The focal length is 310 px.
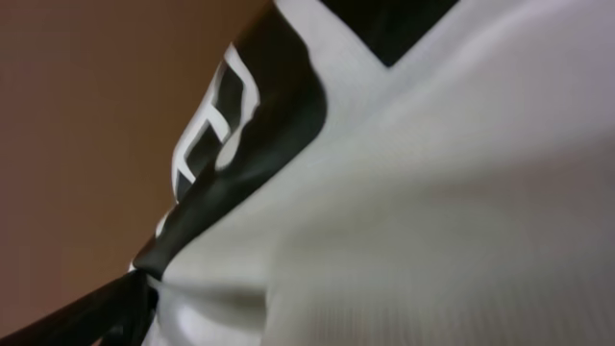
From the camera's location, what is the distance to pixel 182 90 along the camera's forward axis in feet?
0.790

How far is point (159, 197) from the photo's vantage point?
30.0cm

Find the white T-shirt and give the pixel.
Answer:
(433,192)

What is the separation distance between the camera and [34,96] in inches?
8.20

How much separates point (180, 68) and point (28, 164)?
0.456 feet

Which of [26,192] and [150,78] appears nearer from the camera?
[150,78]

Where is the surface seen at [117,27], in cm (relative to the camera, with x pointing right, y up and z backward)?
(-12.1, 9.3, -19.9)

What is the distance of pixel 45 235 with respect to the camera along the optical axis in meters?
0.283

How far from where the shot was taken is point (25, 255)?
11.40 inches

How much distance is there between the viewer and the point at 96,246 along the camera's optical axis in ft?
1.026

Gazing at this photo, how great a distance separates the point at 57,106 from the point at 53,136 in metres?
0.027

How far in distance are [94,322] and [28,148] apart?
0.757ft

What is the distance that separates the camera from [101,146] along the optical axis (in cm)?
24.7

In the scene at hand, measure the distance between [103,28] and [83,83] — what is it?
4.2 centimetres

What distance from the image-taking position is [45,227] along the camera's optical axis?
0.277 metres

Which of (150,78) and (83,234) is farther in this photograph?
(83,234)

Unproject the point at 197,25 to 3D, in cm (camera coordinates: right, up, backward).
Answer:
(-7.4, 10.2, -21.5)

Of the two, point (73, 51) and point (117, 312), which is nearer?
point (117, 312)
